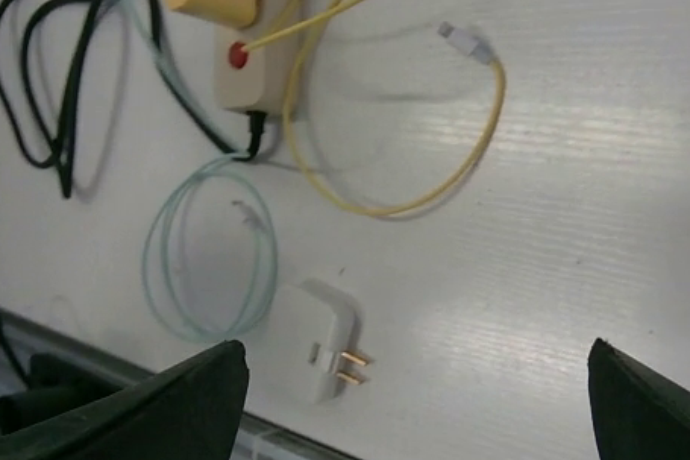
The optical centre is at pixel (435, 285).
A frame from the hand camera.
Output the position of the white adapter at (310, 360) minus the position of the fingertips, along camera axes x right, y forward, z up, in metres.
[-0.069, 0.206, -0.026]
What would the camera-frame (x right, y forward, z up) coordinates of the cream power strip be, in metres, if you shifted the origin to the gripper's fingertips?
[-0.105, 0.203, 0.141]
